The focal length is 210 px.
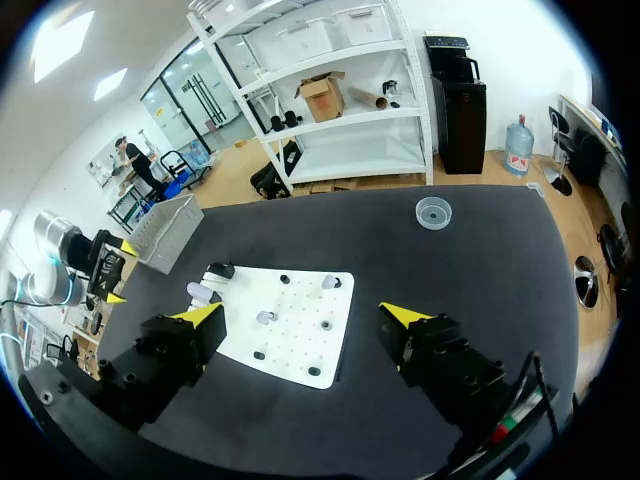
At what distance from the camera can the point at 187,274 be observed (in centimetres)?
43.6

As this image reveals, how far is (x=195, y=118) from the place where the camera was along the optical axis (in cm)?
294.3

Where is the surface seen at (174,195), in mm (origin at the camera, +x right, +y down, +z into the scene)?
(-2167, -621, 2911)

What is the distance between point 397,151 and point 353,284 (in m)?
1.488

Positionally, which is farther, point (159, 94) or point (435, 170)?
point (159, 94)

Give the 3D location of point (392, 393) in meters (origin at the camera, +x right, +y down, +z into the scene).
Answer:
(0.092, 0.175, 0.168)

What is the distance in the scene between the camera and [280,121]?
1331 mm

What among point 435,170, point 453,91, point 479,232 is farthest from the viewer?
point 435,170

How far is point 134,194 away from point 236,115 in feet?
7.239

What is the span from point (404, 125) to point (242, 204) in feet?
5.277

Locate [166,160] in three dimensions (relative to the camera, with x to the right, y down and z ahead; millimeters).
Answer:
(-2443, -1266, 2903)

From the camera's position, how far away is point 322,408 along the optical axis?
18.3cm

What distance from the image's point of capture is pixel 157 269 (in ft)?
1.483

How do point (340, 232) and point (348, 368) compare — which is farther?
point (340, 232)

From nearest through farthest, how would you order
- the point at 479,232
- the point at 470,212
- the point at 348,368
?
the point at 348,368 → the point at 479,232 → the point at 470,212

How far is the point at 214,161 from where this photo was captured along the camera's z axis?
3178mm

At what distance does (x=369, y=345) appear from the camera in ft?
0.714

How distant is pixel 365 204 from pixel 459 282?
21.3 centimetres

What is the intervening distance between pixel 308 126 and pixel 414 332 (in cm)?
139.8

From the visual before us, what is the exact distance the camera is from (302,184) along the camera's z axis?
70.14 inches

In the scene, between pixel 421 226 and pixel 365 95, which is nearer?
pixel 421 226

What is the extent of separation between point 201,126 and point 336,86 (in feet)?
9.937

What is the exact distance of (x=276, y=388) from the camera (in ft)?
0.706
